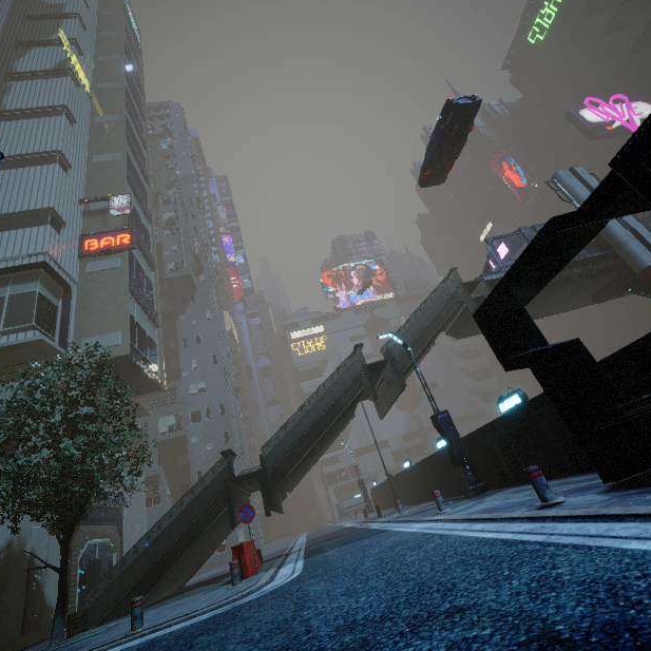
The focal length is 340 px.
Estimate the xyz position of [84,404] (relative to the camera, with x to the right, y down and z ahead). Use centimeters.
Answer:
(-838, 277, 1175)

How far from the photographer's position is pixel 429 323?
17291 millimetres

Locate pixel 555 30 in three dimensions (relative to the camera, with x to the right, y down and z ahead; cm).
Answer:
(4186, -5371, 6200)

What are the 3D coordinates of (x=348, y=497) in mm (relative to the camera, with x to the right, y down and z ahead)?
(4937, 36600, 71319)

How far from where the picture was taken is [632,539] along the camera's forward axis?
2786 mm

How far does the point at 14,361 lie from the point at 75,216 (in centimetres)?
1176

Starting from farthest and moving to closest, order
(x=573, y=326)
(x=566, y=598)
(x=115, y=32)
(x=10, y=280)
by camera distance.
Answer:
(x=573, y=326) > (x=115, y=32) > (x=10, y=280) > (x=566, y=598)

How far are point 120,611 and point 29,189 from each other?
24328mm

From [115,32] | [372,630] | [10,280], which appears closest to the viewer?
[372,630]

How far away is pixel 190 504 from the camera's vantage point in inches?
503

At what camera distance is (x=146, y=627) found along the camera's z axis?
6.81 metres

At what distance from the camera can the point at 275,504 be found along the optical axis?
13.4 m

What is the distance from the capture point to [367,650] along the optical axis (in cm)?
239

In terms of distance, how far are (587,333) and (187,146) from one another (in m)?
82.2

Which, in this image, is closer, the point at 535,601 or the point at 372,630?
the point at 535,601

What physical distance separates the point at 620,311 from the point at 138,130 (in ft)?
253

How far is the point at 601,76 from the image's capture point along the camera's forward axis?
185ft

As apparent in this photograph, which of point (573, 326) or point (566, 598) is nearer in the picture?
point (566, 598)

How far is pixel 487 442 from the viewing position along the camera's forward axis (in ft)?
37.6

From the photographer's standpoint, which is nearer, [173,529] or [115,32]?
[173,529]

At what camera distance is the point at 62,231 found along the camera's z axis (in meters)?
21.9

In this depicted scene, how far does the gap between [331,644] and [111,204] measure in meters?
30.3

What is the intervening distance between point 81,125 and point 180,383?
82.3 feet
